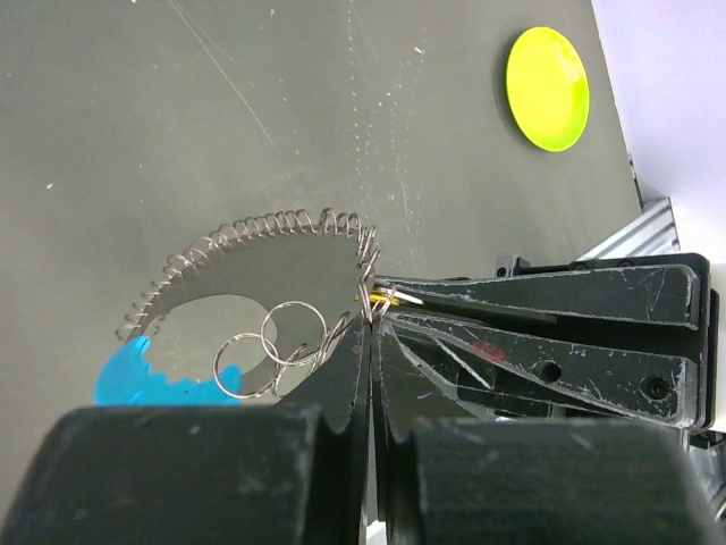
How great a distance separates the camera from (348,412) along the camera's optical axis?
7.4 cm

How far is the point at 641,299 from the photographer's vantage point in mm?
150

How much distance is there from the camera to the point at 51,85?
1.047 feet

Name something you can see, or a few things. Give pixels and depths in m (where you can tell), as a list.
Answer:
- keyring (272, 338)
- lime-green plate (548, 74): 0.563 m

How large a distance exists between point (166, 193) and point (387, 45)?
0.269 m

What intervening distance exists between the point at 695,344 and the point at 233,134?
1.173 feet

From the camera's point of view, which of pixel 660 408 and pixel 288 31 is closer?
pixel 660 408

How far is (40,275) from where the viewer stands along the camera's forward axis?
12.52 inches

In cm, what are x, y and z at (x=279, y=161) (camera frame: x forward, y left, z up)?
(40.3, 8.1, 10.1)

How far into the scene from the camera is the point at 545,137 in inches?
22.07

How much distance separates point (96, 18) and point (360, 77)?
0.739 feet

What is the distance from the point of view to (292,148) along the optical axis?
40.8cm

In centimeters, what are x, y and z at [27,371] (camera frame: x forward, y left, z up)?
(31.5, 24.6, -7.1)

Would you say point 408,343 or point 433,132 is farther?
point 433,132

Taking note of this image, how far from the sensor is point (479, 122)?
20.33 inches

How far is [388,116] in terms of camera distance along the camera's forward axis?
457 millimetres

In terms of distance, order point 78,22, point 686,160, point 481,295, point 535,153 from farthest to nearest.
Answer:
point 686,160 → point 535,153 → point 78,22 → point 481,295

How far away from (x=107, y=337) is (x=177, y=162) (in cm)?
14.9
